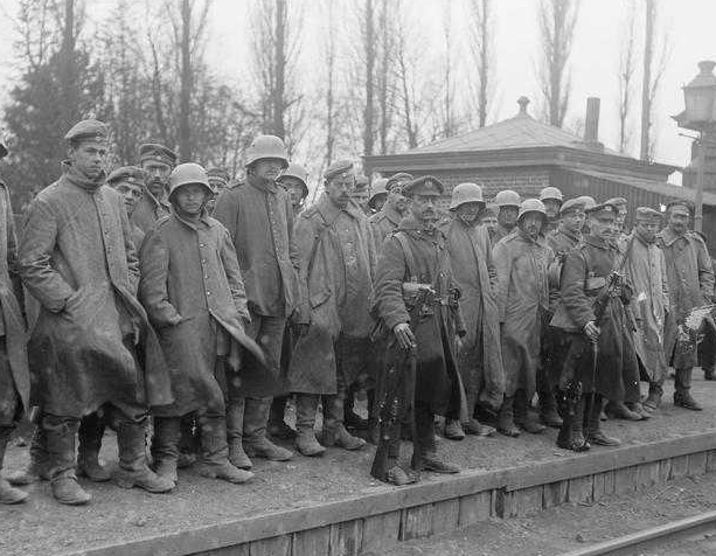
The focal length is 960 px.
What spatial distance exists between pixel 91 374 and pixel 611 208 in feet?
16.8

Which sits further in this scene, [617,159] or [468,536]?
[617,159]

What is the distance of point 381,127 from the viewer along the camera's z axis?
89.0 feet

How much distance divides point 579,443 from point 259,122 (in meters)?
17.2

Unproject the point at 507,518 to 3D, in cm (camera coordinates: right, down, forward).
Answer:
(120, 193, 776)

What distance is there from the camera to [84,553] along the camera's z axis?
496 cm

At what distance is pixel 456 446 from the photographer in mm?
8209

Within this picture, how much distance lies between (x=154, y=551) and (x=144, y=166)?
354 centimetres

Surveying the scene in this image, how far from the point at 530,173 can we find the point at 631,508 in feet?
36.7

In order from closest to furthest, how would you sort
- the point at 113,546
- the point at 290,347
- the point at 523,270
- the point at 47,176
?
the point at 113,546 < the point at 290,347 < the point at 523,270 < the point at 47,176

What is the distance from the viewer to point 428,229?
739cm

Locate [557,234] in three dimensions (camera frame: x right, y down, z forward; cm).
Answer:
(205, -45, 990)

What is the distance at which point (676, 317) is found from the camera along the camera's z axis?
10880mm

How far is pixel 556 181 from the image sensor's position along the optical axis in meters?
18.6

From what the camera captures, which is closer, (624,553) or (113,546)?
(113,546)

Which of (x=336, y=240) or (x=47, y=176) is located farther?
(x=47, y=176)

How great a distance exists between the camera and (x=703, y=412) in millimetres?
10998

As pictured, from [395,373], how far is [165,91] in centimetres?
1606

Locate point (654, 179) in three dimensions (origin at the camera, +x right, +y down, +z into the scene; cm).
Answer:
(665, -222, 2167)

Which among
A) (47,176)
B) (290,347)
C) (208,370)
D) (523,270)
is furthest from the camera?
(47,176)

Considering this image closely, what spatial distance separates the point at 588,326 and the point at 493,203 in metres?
2.84

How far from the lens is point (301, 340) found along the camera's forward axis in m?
7.43

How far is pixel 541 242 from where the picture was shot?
938cm
